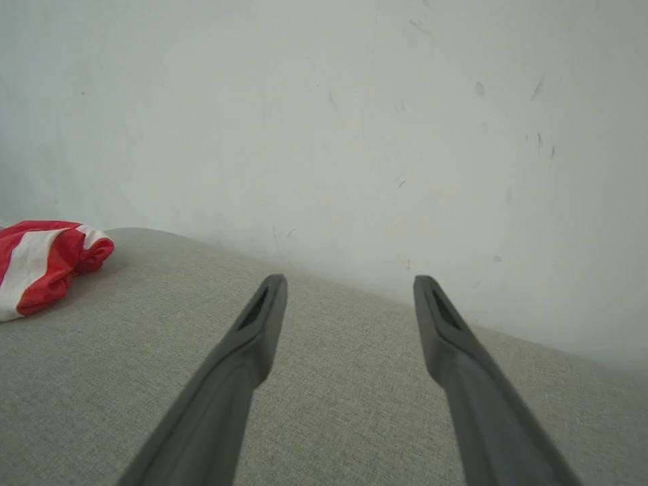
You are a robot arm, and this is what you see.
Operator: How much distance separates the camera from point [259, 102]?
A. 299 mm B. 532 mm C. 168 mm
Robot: B
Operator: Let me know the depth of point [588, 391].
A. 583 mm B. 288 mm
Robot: B
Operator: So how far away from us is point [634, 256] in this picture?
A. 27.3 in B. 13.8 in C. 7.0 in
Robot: B
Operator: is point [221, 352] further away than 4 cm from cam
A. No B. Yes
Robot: B
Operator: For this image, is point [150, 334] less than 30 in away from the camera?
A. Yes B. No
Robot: A
